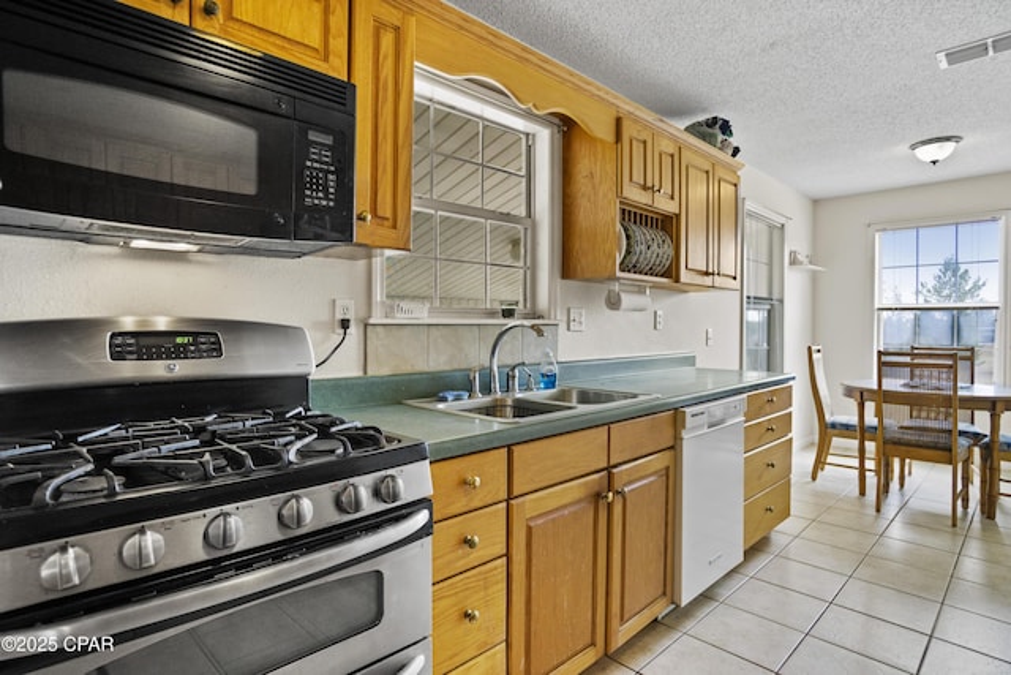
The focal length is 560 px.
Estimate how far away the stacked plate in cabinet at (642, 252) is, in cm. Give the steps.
Opposite edges: (645, 225), (645, 276)
Real span ≈ 25.2 cm
Apparent span = 276 − 225 = 51 px
Distance from the camera = focal length × real span ÷ apparent span = 560 × 25.2 ÷ 51 = 276.7 cm
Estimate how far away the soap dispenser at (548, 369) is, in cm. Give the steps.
Opposite edges: (547, 348), (547, 389)
Real span ≈ 18.3 cm
Apparent span = 389 − 348 = 41 px
Distance from the camera = focal length × real span ÷ apparent span = 560 × 18.3 ÷ 41 = 250.0 cm
